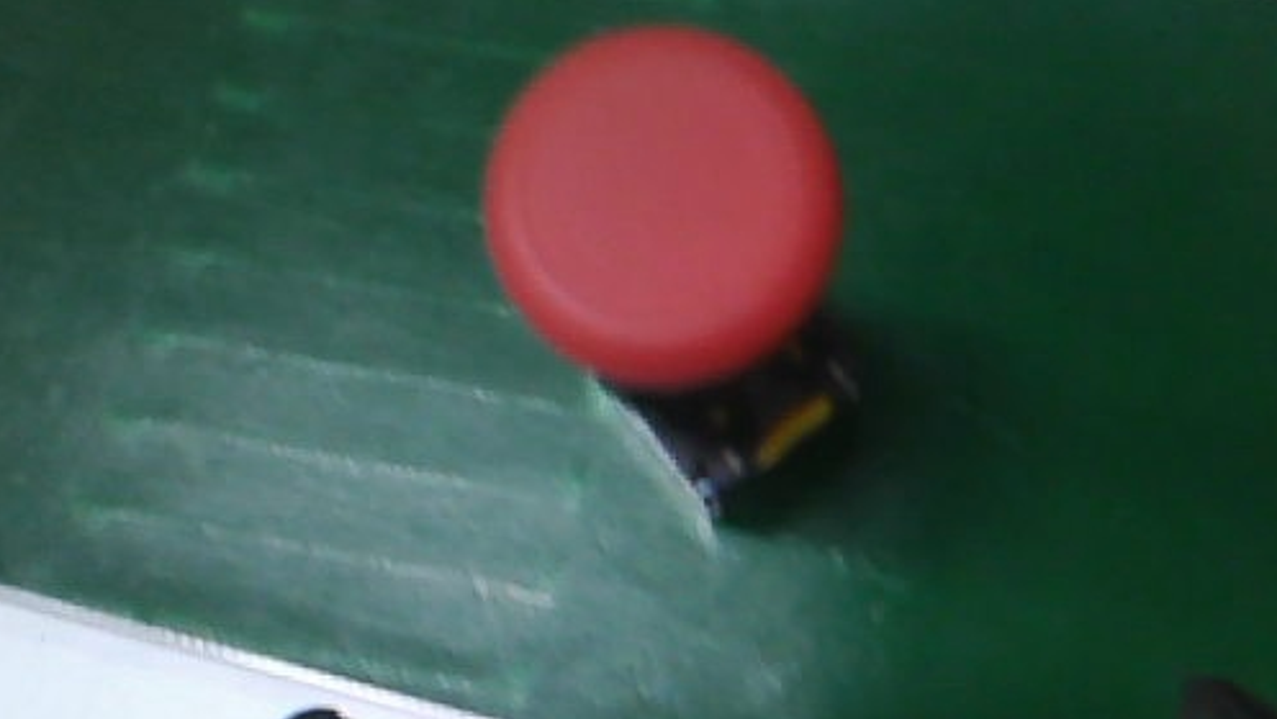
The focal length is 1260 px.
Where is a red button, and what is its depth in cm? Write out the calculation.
Position in the image: (661, 206)
Endpoints: (535, 78), (790, 332)
Span in the image = √((790 - 535)² + (332 - 78)²) = 360 px
Actual span ≈ 4.0 cm
Depth = focal length · actual span / span in the image = 1260 · 4.0 / 360 = 14.0 cm
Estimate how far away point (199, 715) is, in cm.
26.7
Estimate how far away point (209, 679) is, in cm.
26.8
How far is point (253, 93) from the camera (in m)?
0.220
